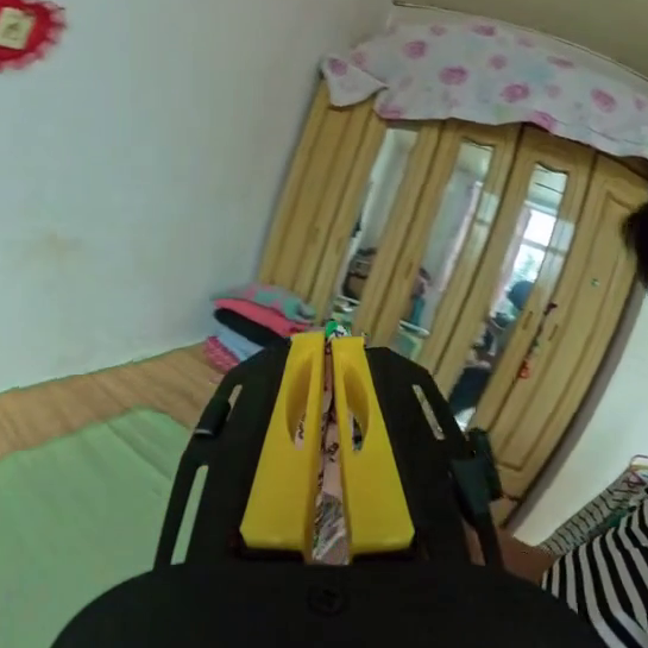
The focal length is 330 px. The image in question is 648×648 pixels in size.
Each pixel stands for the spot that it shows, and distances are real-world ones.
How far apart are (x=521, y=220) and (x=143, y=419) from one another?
7.716ft

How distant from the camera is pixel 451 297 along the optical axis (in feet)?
6.832

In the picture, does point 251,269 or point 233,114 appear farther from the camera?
point 251,269

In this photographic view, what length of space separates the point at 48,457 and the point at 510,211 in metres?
2.621

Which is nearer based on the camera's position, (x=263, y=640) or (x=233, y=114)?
(x=263, y=640)

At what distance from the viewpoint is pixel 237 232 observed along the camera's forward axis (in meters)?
2.094

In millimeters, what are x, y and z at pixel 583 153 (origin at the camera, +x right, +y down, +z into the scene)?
(1656, -1132, 1615)

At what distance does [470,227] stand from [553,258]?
0.573m

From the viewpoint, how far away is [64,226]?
106.3cm

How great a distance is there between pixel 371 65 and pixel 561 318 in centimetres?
216.3

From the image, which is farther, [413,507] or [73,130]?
[73,130]

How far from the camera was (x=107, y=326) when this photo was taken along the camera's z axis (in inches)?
55.11

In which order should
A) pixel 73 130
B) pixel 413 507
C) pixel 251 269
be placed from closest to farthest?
pixel 413 507, pixel 73 130, pixel 251 269

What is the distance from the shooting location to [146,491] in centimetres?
87.4

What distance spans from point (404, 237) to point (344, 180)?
0.587 meters

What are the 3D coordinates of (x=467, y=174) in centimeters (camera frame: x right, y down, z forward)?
(95.8, -102.0, 201.4)

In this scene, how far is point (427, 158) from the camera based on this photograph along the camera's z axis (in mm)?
2069

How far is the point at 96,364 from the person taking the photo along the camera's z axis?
4.563 feet

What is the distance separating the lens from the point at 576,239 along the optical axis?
1.704 metres

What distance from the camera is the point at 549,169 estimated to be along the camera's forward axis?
5.715 feet

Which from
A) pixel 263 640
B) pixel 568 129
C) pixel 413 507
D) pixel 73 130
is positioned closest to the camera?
pixel 263 640

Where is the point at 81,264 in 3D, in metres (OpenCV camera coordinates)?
(-1.017, -0.266, 1.184)

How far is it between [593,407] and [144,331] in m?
2.590
